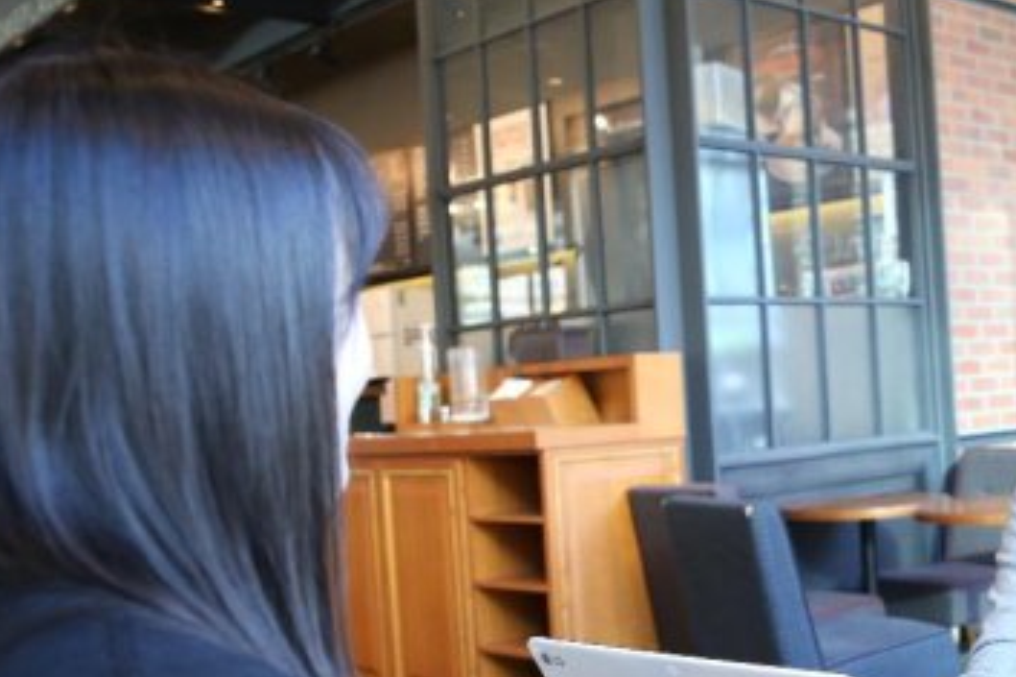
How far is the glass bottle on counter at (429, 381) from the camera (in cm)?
500.4
